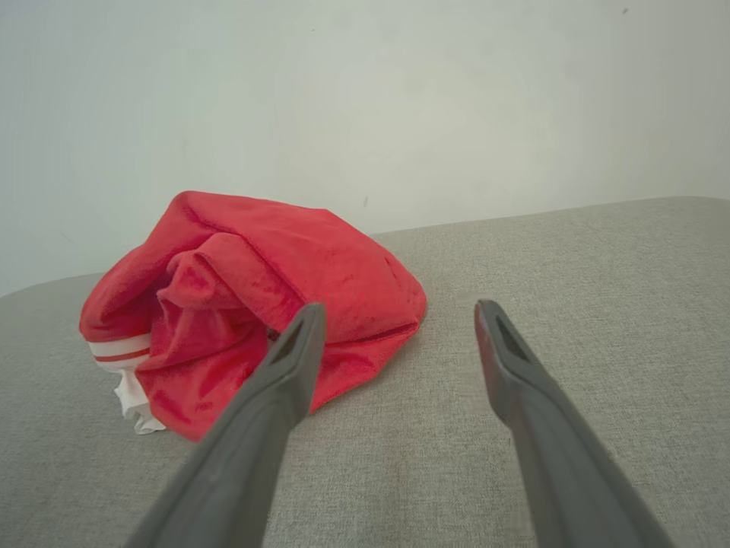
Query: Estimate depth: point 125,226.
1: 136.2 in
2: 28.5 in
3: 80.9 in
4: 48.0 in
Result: 2
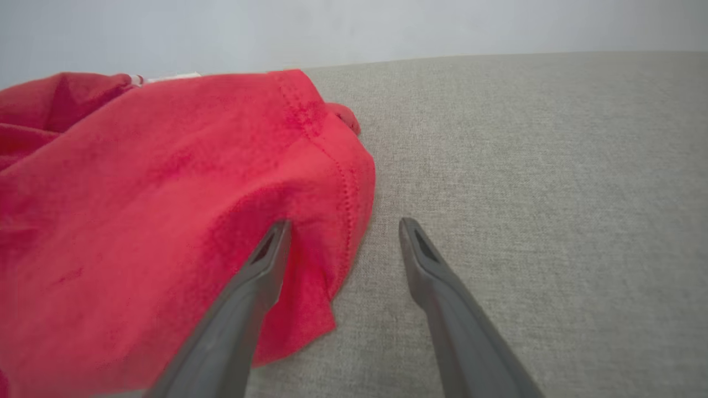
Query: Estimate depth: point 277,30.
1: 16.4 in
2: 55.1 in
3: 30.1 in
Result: 1
